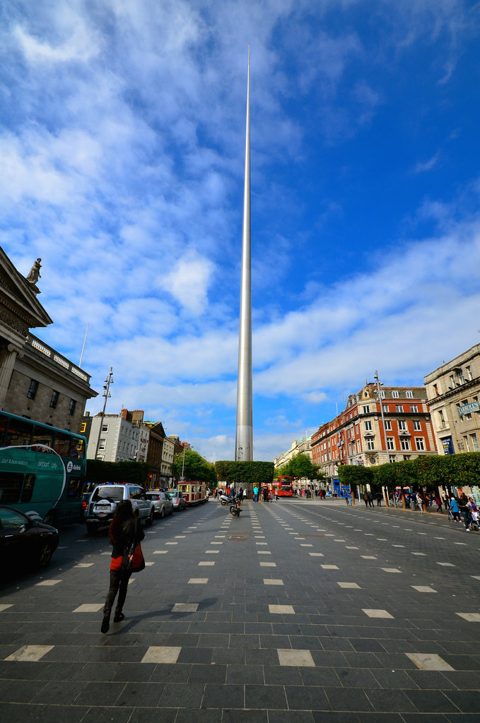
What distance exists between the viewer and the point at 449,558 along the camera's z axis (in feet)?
36.8

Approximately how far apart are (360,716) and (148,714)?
2073 millimetres

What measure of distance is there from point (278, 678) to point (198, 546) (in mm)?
9075

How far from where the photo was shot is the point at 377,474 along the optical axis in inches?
1668

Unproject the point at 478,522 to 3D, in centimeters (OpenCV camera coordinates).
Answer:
(1275, 864, 1853)

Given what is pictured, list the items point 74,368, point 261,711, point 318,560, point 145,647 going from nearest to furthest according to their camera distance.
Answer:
point 261,711, point 145,647, point 318,560, point 74,368

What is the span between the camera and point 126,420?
66062mm

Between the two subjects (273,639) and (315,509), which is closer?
(273,639)

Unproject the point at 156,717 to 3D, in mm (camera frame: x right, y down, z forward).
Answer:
(-801, 3423, 3324)

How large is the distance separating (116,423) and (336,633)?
61439 millimetres

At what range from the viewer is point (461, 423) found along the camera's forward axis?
39500mm

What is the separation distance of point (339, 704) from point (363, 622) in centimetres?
248

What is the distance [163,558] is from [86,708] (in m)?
7.53

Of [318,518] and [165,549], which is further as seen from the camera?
[318,518]

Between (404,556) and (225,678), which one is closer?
(225,678)

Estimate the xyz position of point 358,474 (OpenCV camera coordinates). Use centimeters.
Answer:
(1628, 1555, 4775)

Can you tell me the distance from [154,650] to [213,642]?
0.81 m

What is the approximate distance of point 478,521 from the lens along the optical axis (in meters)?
18.7

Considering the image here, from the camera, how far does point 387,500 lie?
129ft

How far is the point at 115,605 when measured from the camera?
20.4 feet

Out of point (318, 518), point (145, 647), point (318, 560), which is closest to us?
point (145, 647)

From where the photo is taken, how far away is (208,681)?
3.93 meters

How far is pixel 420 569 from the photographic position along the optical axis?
9.66m
